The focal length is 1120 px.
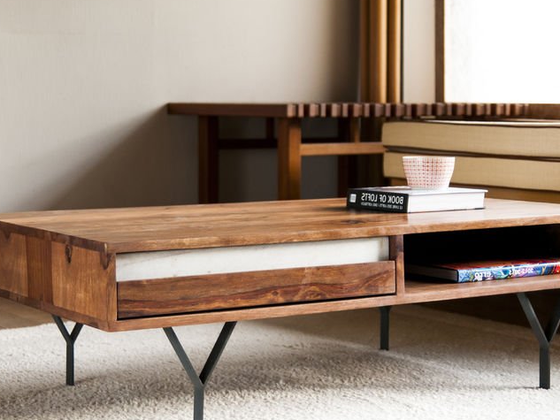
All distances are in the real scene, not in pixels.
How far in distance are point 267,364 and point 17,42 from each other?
5.88 feet

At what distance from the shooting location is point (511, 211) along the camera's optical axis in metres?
2.34

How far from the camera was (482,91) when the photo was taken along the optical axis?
14.5 ft

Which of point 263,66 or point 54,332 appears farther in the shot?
point 263,66

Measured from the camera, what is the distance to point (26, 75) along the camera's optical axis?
3864 mm

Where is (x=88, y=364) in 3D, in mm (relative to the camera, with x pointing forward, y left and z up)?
(2569, 440, -356)

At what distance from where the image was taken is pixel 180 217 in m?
2.17

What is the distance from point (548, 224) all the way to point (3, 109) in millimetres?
2099

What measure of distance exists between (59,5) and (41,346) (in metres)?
1.55

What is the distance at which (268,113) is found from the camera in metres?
3.64

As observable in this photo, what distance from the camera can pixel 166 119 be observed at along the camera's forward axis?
13.6ft

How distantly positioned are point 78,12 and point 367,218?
2086mm

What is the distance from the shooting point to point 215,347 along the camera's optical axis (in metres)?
2.01

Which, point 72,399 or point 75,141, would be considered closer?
point 72,399

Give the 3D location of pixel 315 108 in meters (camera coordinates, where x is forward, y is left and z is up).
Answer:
(3.62, -0.11, 0.33)

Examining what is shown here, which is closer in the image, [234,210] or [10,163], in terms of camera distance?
[234,210]

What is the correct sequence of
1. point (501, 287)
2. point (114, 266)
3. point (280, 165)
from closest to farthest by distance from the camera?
point (114, 266) < point (501, 287) < point (280, 165)

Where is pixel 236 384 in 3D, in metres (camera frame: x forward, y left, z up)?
(2.37, 0.09, -0.37)

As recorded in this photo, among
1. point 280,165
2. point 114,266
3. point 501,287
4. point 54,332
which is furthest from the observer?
point 280,165

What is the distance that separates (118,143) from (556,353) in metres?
1.95

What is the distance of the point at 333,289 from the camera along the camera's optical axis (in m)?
2.02

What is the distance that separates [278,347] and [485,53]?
204cm

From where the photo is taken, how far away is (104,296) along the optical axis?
70.2 inches
